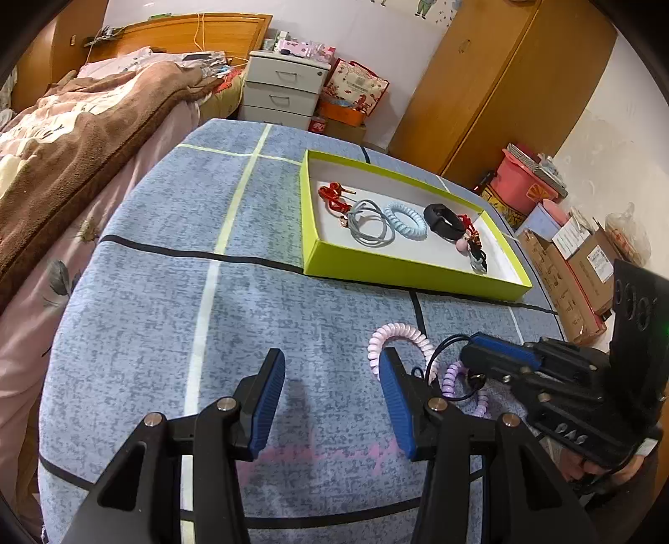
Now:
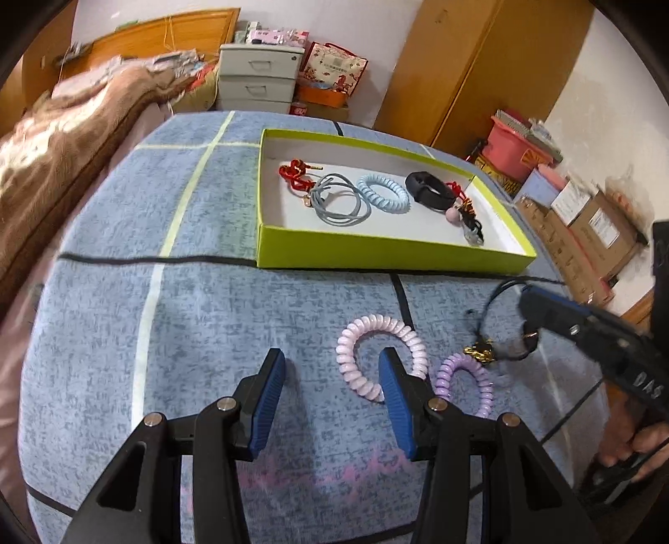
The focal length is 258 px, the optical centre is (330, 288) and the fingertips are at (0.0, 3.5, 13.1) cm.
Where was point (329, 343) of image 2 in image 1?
[361, 342]
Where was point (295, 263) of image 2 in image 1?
[336, 274]
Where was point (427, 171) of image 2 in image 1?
[442, 204]
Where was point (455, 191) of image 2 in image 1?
[466, 224]
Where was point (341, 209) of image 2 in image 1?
[371, 232]
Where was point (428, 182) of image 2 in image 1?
[443, 213]
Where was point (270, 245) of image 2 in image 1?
[318, 257]
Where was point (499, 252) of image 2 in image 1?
[499, 281]
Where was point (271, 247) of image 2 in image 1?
[319, 258]
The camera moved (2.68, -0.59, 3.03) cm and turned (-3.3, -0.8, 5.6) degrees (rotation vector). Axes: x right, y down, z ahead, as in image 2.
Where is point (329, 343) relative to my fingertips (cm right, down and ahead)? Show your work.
In image 1: (361, 342)
Lens distortion: small
Without the rotation = (361, 342) rotated by (3.3, 0.8, -5.6) degrees = (369, 323)
Shift in x = 369 − 329 = 40 px
Pixels from centre = 369 − 330 = 39 px
Depth = (focal length × move right − pixels from centre × move ahead) / shift = (258 × 2.68 − 39 × 3.03) / 40 = (691.44 − 118.17) / 40 = 573.27 / 40 = 14.3 cm
Right of the camera = (x − centre x) × depth / focal length = (329 − 330) × 14.3 / 258 = -0.1 cm
Down from the camera = (y − centre y) × depth / focal length = (343 − 288) × 14.3 / 258 = 3.0 cm
Offset = (right, down, depth) − fingertips = (-0.1, 3.0, 14.3) − (0.0, 3.5, 13.1) = (-0.1, -0.5, 1.2) cm
If I closed now, would that point be between the fingertips? maybe
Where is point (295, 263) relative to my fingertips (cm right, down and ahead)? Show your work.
In image 1: (336, 274)
Lens distortion: small
Without the rotation = (336, 274) rotated by (3.3, 0.8, -5.6) degrees = (338, 258)
Shift in x = 338 − 295 = 43 px
Pixels from centre = 338 − 330 = 8 px
Depth = (focal length × move right − pixels from centre × move ahead) / shift = (258 × 2.68 − 8 × 3.03) / 43 = (691.44 − 24.24) / 43 = 667.2 / 43 = 15.5 cm
Right of the camera = (x − centre x) × depth / focal length = (295 − 330) × 15.5 / 258 = -2.1 cm
Down from the camera = (y − centre y) × depth / focal length = (263 − 288) × 15.5 / 258 = -1.5 cm
Offset = (right, down, depth) − fingertips = (-2.1, -1.5, 15.5) − (0.0, 3.5, 13.1) = (-2.1, -5.0, 2.4) cm
If I closed now, would that point be between the fingertips? no
